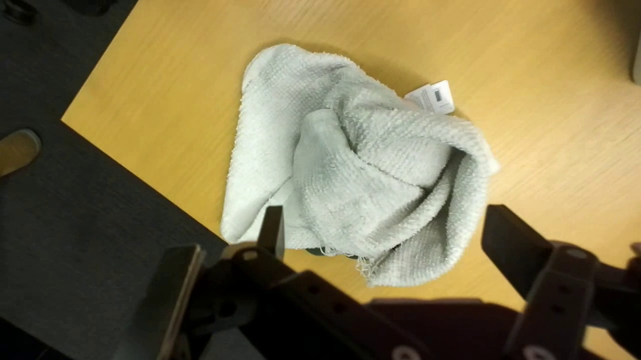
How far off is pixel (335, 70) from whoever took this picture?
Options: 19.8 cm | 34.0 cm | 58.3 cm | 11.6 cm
34.0 cm
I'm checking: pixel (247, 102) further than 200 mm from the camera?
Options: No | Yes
Yes
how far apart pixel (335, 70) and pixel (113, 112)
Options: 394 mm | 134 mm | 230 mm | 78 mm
230 mm
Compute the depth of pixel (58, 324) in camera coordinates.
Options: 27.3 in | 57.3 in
57.3 in
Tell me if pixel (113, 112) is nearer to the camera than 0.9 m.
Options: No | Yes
Yes
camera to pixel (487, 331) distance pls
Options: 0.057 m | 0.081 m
0.081 m
